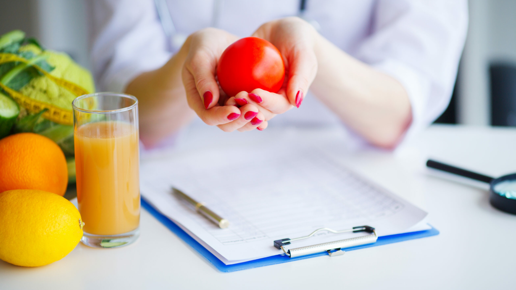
> How far is the white paper form at (270, 198) located from the glass of orange juice at (107, 168)?
A) 119 mm
B) 210 mm
B
> Q: distance between the silver and gold pen at (203, 209) and the red tomato at (251, 66)?
A) 165 mm
B) 87 mm
C) 312 mm
A
> If I drew a straight line from the blue clipboard at (275, 257) to the metal clipboard clip at (331, 244), how long would it be?
A) 56 mm
B) 30 mm
C) 16 mm
A
> State how much farther from the camera the white paper form at (270, 198) is than the metal clipboard clip at (331, 244).
A) 114 mm
B) 68 mm
C) 190 mm
D) 318 mm
A
> Find the distance between the blue clipboard at (275, 257) and the camera.
A) 276 mm
B) 558 mm
B
> Ranking the silver and gold pen at (203, 209) and the spot at pixel (170, 140) by distance from the camera, which comes out farther?
A) the silver and gold pen at (203, 209)
B) the spot at pixel (170, 140)
B
> What's nearer the camera in this picture, the red tomato at (251, 66) or the spot at pixel (432, 80)?
A) the red tomato at (251, 66)
B) the spot at pixel (432, 80)
A
